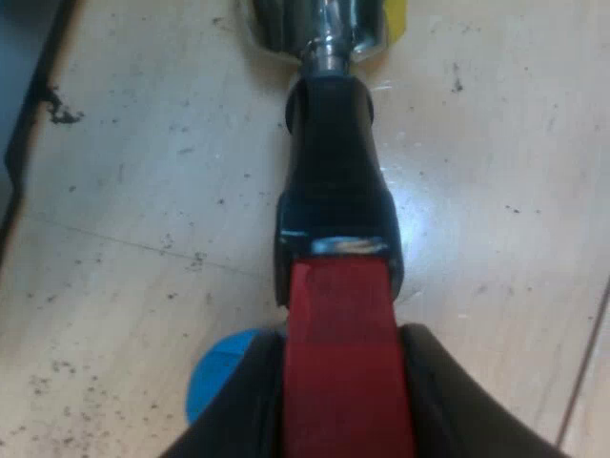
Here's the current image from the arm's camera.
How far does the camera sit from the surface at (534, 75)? roughly 0.235 meters
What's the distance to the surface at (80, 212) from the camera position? roughly 0.230 meters
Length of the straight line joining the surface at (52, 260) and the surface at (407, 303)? roughly 0.141 meters
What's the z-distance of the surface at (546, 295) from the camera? roughly 0.230 meters
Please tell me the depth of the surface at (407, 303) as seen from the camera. roughly 0.229 meters
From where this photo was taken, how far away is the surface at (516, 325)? roughly 0.229 meters
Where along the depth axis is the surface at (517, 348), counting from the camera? roughly 0.228 meters
